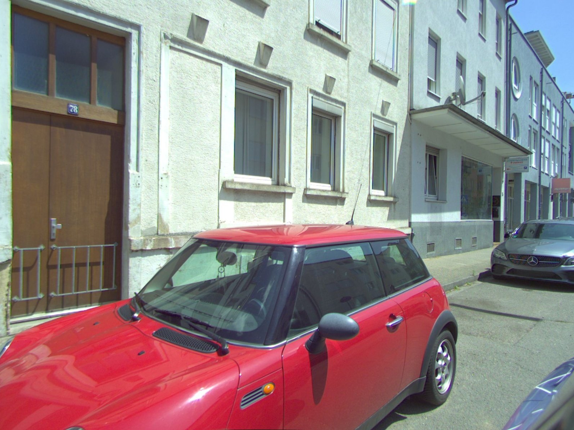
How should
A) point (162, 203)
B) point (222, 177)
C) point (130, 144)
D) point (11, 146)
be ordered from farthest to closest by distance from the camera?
point (222, 177) > point (162, 203) > point (130, 144) > point (11, 146)

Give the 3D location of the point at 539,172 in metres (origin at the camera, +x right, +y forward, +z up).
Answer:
(15.20, 22.73, 2.52)

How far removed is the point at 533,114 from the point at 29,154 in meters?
25.0

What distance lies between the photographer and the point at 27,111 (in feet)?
12.9

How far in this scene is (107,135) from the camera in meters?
4.55

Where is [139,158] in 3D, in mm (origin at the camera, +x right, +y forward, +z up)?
(-2013, 4709, 748)

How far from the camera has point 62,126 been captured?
13.8 feet

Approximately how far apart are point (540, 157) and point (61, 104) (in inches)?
1043

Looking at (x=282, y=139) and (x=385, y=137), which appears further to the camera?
(x=385, y=137)

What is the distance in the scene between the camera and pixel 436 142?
38.1ft

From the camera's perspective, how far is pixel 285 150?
22.4ft

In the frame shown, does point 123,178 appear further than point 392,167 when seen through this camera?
No

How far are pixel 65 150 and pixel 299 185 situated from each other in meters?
4.14

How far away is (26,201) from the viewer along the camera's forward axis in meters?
3.94

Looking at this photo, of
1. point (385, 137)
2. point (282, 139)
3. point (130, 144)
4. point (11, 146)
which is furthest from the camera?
point (385, 137)

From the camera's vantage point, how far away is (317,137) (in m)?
8.52

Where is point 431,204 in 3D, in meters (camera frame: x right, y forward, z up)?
(4.42, 11.35, 0.33)

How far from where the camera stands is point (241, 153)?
22.5 feet

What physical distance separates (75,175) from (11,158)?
72 centimetres

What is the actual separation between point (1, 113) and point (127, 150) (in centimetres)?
141

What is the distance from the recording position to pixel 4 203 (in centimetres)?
363

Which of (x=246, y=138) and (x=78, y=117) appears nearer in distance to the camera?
(x=78, y=117)

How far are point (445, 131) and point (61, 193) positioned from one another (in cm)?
1150
